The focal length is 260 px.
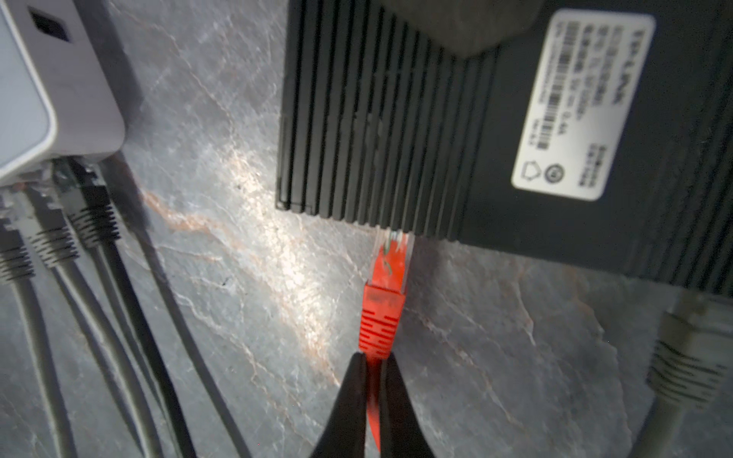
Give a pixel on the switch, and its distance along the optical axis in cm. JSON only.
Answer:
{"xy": [495, 118], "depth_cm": 6.0}

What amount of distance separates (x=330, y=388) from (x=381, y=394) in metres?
0.05

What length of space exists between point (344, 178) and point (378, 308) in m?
0.04

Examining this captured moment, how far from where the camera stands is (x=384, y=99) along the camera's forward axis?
64 mm

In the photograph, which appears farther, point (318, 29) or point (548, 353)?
point (548, 353)

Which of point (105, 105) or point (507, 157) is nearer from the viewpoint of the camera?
point (507, 157)

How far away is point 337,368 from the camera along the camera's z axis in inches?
4.36

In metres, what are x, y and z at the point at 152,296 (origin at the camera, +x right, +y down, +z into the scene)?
(-0.104, 0.034, 0.122)

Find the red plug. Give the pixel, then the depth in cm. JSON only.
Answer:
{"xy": [386, 302], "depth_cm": 8.1}

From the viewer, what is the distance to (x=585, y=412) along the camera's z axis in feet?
0.31

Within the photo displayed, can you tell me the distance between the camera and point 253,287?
0.11 m

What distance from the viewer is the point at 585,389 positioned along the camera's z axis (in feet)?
0.31

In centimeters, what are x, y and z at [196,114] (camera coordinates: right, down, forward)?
(-6.9, -3.9, 10.1)

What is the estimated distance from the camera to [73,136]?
0.306 feet

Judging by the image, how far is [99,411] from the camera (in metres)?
0.14

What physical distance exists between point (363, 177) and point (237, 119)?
64 millimetres

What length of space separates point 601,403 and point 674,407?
2.4 cm

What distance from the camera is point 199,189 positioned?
107mm

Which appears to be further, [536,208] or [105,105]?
[105,105]
